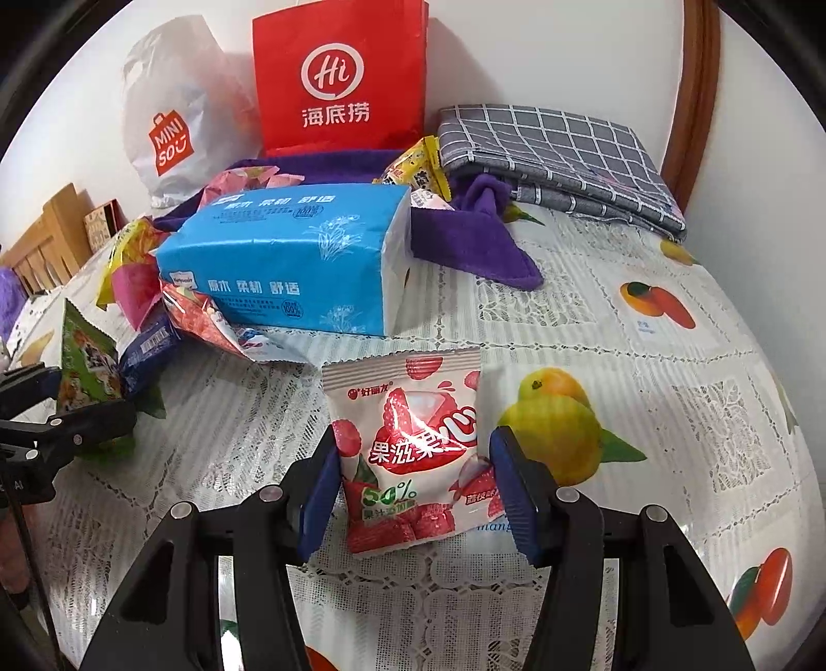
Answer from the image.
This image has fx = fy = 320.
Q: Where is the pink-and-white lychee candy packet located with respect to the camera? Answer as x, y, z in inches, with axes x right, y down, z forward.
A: 0.0, 1.7, 3.9
